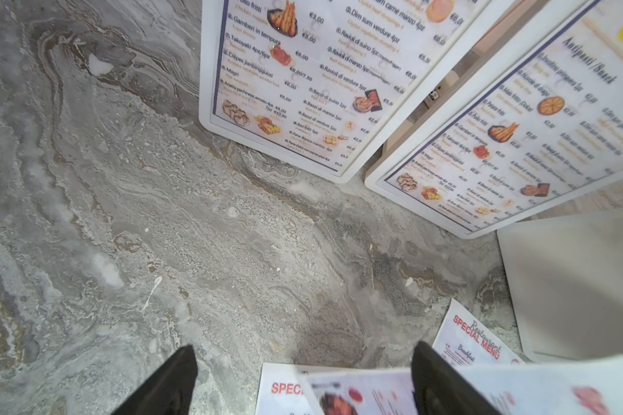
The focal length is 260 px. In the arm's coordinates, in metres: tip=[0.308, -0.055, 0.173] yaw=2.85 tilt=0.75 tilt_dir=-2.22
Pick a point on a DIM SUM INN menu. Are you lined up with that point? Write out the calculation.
DIM SUM INN menu: pixel (576, 116)
Spot straight below the gripper: (251, 303)
Error right in the picture ~ 0.213 m
Error up in the picture ~ 0.132 m
Picture right, in the arm's axes = (cos(yaw), sin(yaw)) = (cos(2.85), sin(2.85)) = (-0.958, 0.287)
Picture up, in the arm's axes = (-sin(yaw), cos(yaw)) = (-0.287, -0.958)
Move = error right * picture right + error up * picture up = 0.213 * (-0.958, 0.287) + 0.132 * (-0.287, -0.958) = (-0.242, -0.065) m
Goal = tip + move = (0.308, -0.055) + (-0.242, -0.065) = (0.066, -0.120) m
Length of the move = sqrt((-0.242)**2 + (-0.065)**2) = 0.251 m
Lined up (within 0.02 m)? 0.251 >= 0.02, so no
